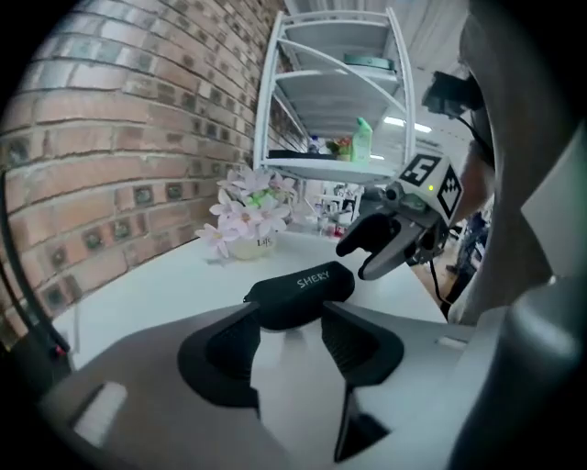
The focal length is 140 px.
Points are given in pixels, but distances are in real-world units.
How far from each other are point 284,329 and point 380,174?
1.767 ft

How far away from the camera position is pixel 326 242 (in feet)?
1.37

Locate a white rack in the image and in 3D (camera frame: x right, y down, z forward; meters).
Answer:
(321,167), at (0.103, -0.245, 0.478)

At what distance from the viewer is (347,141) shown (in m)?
0.61

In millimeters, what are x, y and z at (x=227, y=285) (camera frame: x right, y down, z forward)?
(-111, 87, 211)

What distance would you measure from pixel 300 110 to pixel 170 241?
3.339ft

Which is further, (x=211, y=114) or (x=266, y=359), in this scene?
(x=211, y=114)

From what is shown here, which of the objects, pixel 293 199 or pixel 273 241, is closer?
pixel 293 199

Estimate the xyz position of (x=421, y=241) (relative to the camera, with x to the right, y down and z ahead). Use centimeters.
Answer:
(15.1, 1.0, 12.9)

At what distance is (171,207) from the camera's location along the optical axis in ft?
0.90

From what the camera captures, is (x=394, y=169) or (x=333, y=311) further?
(x=394, y=169)

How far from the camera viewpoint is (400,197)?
0.493 ft

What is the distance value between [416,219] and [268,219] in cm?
20.9

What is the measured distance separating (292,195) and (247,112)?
0.48 metres

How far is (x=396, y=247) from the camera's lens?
0.13 m

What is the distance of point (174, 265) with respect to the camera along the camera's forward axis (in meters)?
0.24

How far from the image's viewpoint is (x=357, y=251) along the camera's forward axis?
0.37m

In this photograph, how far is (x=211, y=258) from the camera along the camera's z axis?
0.925ft
